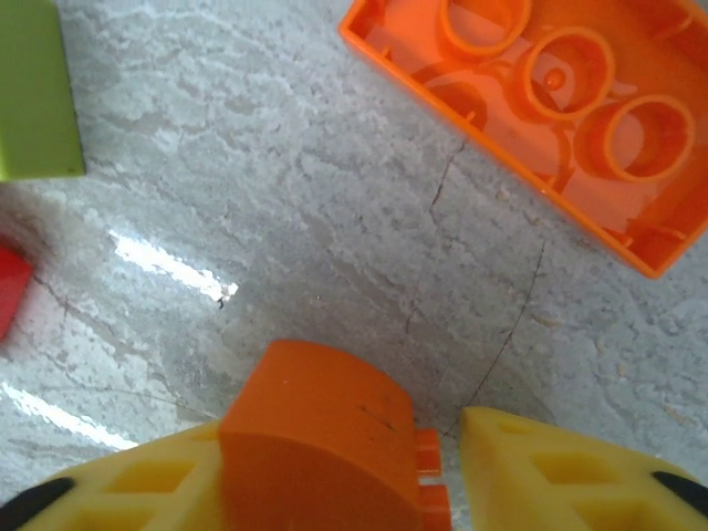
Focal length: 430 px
Q1. Tell me the distance between the camera and pixel <328, 514>. Use mm.
A1. 63 mm

Q2. Report the depth value at pixel <271, 51>. Use mm.
A2. 78 mm

Q3. 28 mm: is pixel <418, 95> farther than that from the camera?
A3. yes

Q4. Say which is more distant from the camera: pixel <99, 456> or pixel <486, 116>.
A4. pixel <99, 456>

Q5. How far away from the viewer does pixel <272, 477> sit, in mm?
A5. 63 mm

Q6. how far away is pixel <486, 116> from pixel <272, 477>
Use mm.
A6. 68 mm

Q7. I need the actual distance from pixel <99, 456> to pixel <418, 95>, not the on-screen one. Use mm.
A7. 108 mm

Q8. Estimate the camera's range to pixel <1, 364>. Use mm.
A8. 99 mm

